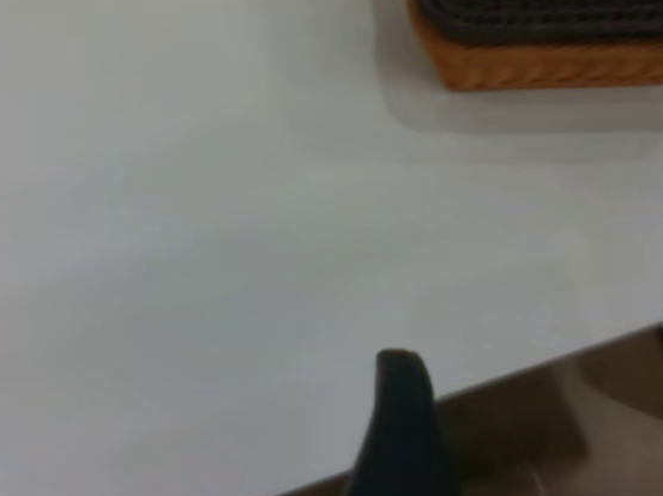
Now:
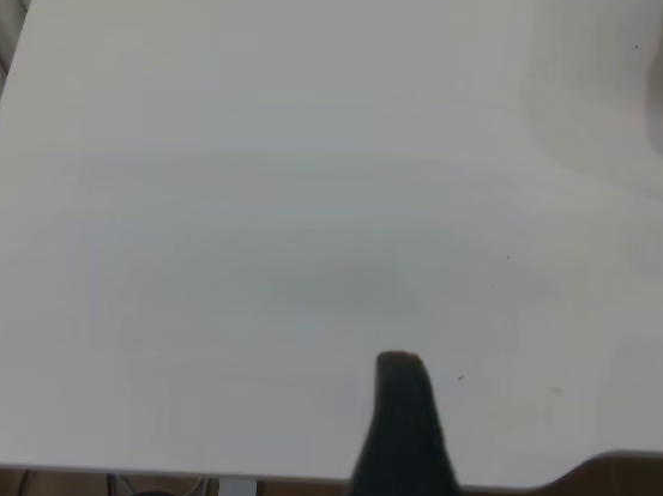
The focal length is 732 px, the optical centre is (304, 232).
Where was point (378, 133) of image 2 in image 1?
[150, 177]
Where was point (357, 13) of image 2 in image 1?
[95, 63]
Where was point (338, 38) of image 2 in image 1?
[84, 94]
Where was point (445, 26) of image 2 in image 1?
[182, 54]
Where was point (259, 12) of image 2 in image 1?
out of view
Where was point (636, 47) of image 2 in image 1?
[355, 27]
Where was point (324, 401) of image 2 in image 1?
[175, 451]
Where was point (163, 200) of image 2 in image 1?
out of view
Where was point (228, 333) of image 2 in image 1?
[64, 421]
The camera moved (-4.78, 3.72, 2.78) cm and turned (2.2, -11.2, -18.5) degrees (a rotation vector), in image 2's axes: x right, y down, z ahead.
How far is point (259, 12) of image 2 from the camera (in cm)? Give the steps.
In image 1: out of view, so can't triangulate
Estimated depth ~ 62.3 cm
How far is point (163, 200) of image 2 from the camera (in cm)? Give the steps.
In image 1: out of view, so can't triangulate
Estimated depth ~ 54.1 cm
